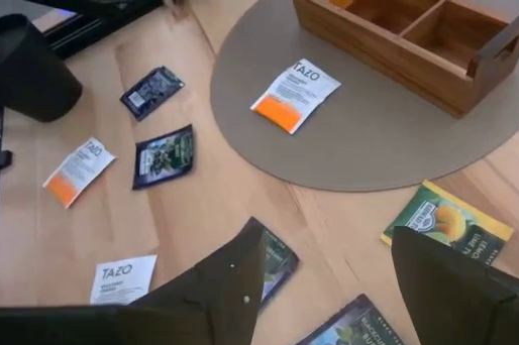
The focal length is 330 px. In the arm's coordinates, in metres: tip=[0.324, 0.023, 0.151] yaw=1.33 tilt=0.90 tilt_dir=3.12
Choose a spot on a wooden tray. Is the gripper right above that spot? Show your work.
Wooden tray: at (438, 44)
Spot straight below the gripper: (374, 311)
Offset right in the image ≈ 0.092 m
Offset up in the image ≈ 0.253 m
Image right, in the arm's axes = (cos(yaw), sin(yaw)) = (cos(1.33), sin(1.33)) = (0.238, 0.971)
Image up, in the arm's axes = (-sin(yaw), cos(yaw)) = (-0.971, 0.238)
Move = offset right × image right + offset up × image up = 0.092 × (0.238, 0.971) + 0.253 × (-0.971, 0.238) = (-0.224, 0.150) m
Target = tip + move = (0.324, 0.023) + (-0.224, 0.150) = (0.100, 0.173) m
Length of the move = √((-0.224)² + 0.150²) = 0.270 m
Lined up (within 0.02 m)? 0.270 ≥ 0.02, so no
